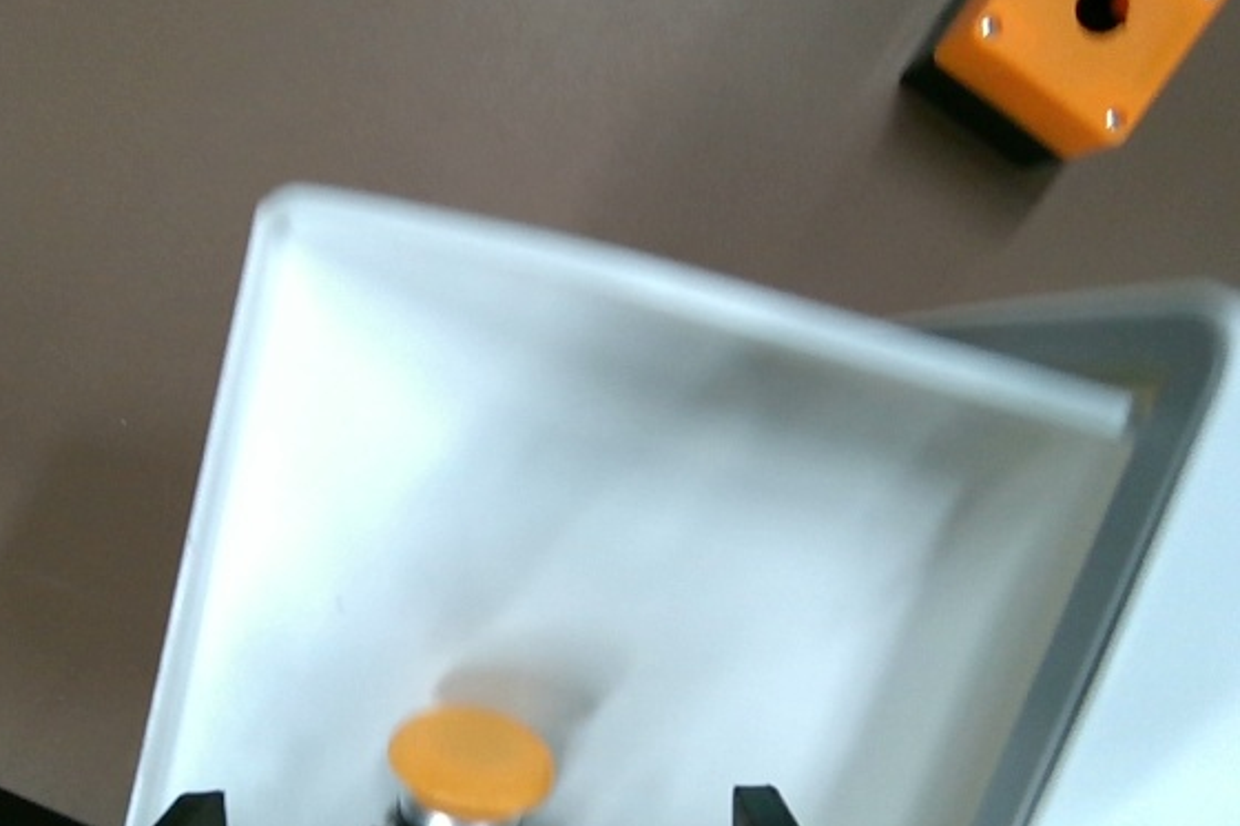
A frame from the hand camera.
### What is the longest measurement of the button in centimeters? Number only.
4.2

### The button: how wide in centimeters? Number only.
3.0

### Tell me how far into the scene the button sits, measured from the camera. Use centimeters. Number only.
20.6

